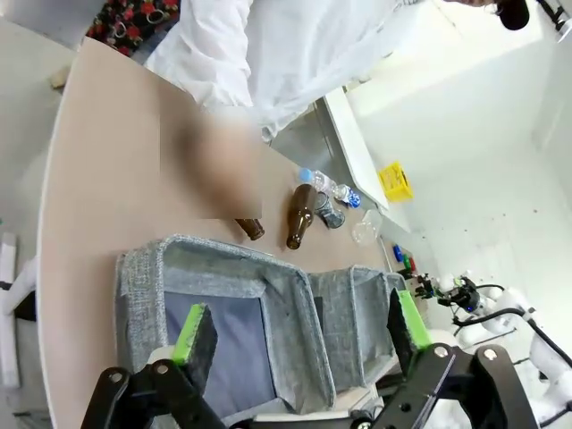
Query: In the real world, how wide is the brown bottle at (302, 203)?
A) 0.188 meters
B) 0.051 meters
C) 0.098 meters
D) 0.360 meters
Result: B
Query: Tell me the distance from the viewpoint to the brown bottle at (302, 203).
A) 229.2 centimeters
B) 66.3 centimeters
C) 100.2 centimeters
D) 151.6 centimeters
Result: B
